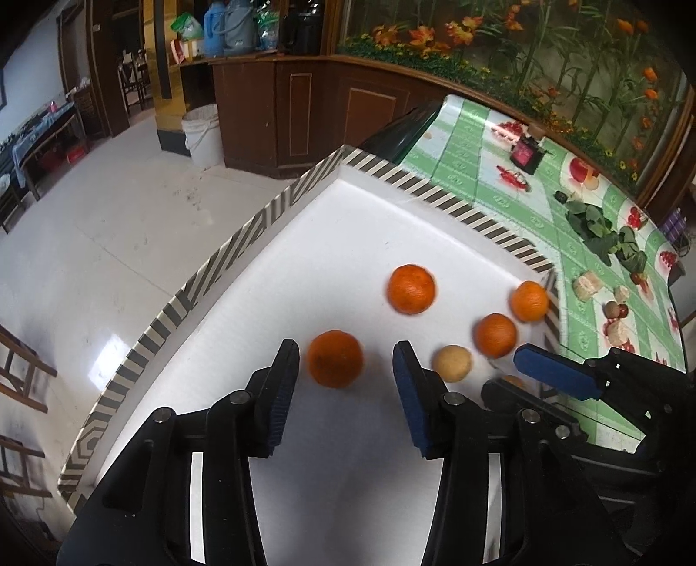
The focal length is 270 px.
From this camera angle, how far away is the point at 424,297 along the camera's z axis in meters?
0.159

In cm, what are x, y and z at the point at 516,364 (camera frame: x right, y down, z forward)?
(9.9, 4.6, 12.7)

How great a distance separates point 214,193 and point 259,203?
1.039 feet

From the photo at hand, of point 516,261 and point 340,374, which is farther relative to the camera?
point 516,261

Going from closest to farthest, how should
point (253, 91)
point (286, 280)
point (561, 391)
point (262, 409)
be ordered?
point (262, 409) → point (561, 391) → point (286, 280) → point (253, 91)

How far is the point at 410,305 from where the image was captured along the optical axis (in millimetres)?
160

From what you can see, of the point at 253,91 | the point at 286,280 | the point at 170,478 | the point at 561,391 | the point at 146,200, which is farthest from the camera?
the point at 146,200

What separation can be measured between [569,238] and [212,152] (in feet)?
5.908

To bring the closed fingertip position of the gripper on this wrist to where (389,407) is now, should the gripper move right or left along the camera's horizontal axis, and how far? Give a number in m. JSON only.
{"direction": "right", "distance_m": 0.026}

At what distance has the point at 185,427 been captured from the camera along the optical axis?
0.216 feet

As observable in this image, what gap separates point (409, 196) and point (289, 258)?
0.116 m

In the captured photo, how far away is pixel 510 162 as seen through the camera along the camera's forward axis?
38.4cm

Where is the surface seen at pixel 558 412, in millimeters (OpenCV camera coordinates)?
(92, 55, 78)

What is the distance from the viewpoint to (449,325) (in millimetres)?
176

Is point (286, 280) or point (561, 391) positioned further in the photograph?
point (286, 280)

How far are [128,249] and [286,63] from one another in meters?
1.221

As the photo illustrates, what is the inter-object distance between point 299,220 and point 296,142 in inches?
52.74

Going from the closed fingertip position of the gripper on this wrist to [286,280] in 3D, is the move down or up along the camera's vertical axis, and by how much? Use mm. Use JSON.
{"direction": "up", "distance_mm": 38}

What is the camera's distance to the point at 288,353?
10.6 centimetres

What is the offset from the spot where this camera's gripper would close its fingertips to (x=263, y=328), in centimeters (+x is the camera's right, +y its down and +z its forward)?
(-4.8, -0.9, 2.1)

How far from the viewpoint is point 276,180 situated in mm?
1440

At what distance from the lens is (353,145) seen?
1.285 metres

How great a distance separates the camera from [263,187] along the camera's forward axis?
55.06 inches

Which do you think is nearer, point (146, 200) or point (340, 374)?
point (340, 374)

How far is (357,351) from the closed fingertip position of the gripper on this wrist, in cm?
0.7

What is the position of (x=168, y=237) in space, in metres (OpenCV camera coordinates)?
(-0.907, -0.246, 1.145)

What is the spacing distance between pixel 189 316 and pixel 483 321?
18.2 cm
